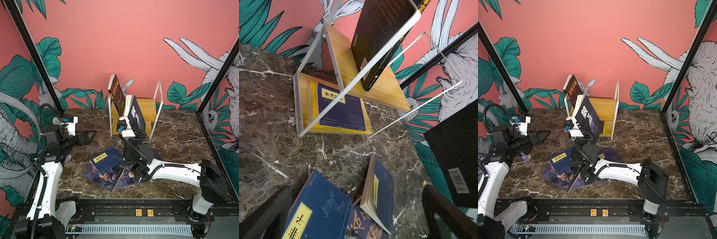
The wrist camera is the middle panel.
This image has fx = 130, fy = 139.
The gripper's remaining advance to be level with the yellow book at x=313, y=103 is 11.9 inches.
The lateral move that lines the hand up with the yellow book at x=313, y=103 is 4.6 inches to the left.
